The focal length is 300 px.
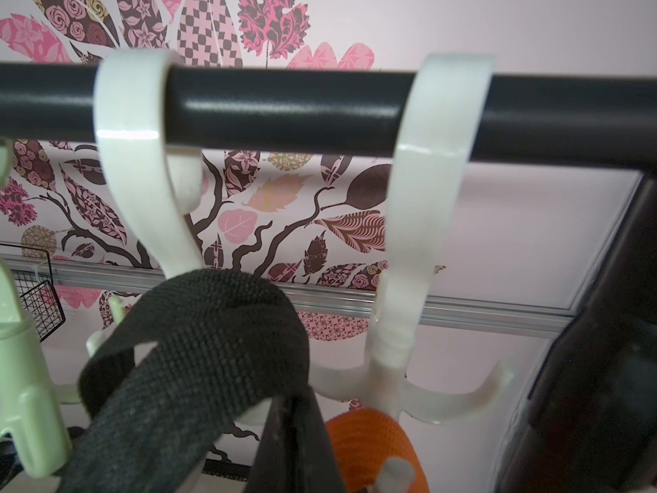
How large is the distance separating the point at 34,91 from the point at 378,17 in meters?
0.37

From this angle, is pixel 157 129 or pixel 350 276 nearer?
pixel 157 129

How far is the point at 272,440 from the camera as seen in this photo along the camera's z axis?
0.224 feet

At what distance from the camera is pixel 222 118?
73 mm

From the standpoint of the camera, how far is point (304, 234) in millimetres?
465

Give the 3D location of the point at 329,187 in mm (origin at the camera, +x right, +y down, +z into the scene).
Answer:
(-1, -80, 431)

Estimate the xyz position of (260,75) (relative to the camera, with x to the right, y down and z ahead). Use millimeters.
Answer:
(-18, -41, 74)

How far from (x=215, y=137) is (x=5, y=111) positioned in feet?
0.20

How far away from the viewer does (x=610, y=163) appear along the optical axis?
83 mm

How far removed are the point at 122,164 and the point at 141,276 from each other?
50.1 centimetres

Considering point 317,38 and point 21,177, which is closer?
point 317,38

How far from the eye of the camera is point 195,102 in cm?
7.1

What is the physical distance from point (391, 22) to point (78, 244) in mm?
580

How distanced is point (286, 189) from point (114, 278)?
1.112ft

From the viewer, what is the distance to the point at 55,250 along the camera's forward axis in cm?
48.3

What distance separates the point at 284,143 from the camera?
79 mm

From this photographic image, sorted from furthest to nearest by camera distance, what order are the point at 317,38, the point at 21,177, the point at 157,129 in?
1. the point at 21,177
2. the point at 317,38
3. the point at 157,129

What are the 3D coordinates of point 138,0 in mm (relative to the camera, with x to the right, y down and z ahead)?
(-234, -282, 331)

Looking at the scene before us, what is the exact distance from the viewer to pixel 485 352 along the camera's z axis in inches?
21.34

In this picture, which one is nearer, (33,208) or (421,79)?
(421,79)

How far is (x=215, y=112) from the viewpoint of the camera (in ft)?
0.24

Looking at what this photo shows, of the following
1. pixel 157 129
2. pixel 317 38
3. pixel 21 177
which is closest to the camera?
pixel 157 129
